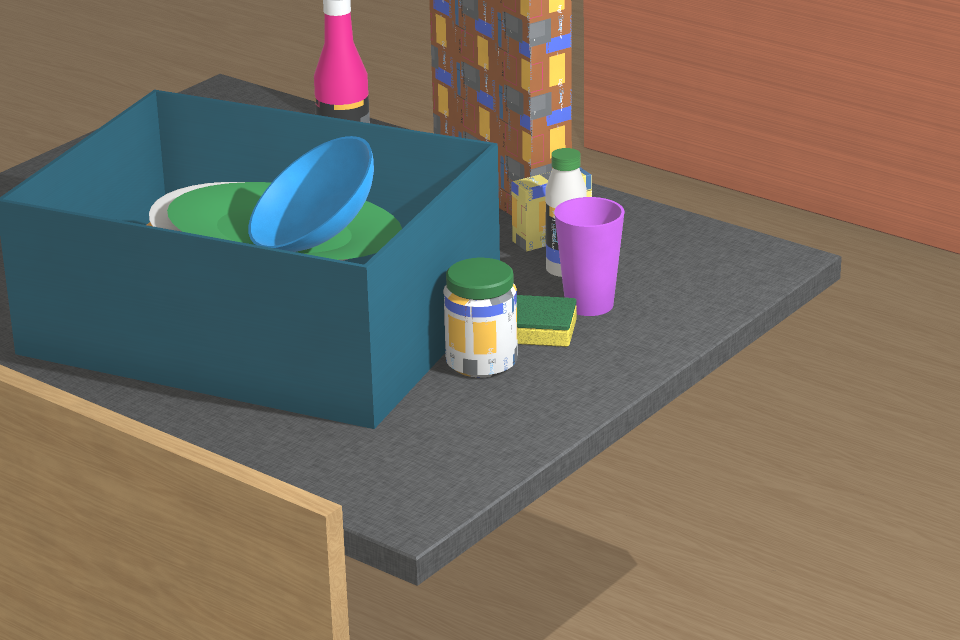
Distance of the cup at pixel x=589, y=251 relative to the bowl at pixel x=314, y=196? (Unit: metres) Round it.
=> 0.3
the bowl at pixel x=314, y=196 further than 4 m from cam
=> Nope.
Judging by depth only, is pixel x=788, y=443 nearer to the viewer than the cup at pixel x=589, y=251?
=> Nope.
How far from the camera would you say the jar at pixel x=480, y=317 is? (Unit: metres) Round it.
=> 2.3
From this vantage point, how far off is pixel x=245, y=222? (Unit: metres) Round it.
=> 2.4
